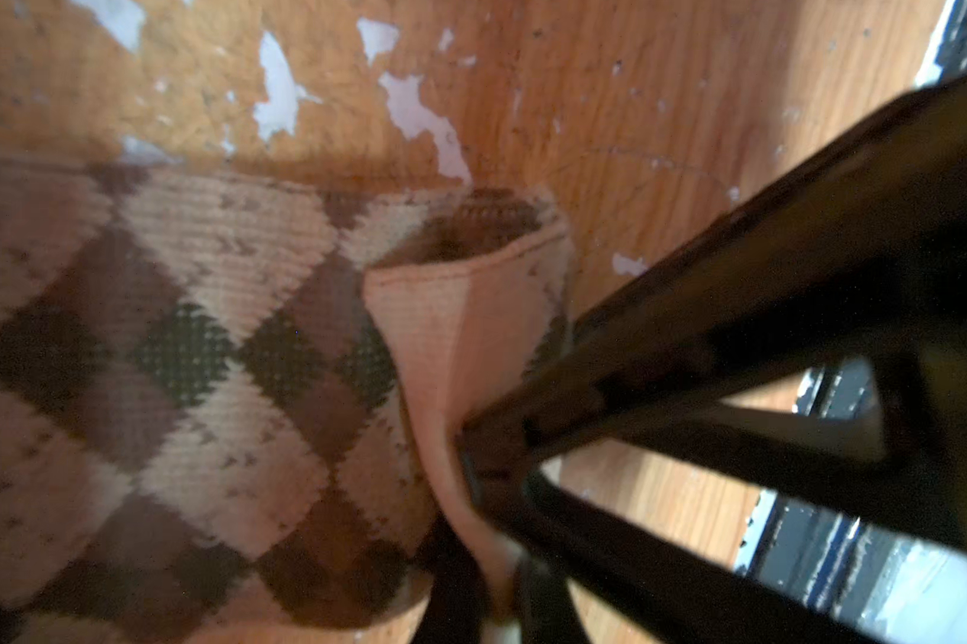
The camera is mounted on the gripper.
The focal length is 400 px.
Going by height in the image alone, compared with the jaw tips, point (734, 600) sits lower.
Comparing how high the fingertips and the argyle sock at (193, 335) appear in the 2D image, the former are lower.
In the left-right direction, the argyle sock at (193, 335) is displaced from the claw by 4.9 centimetres to the left.
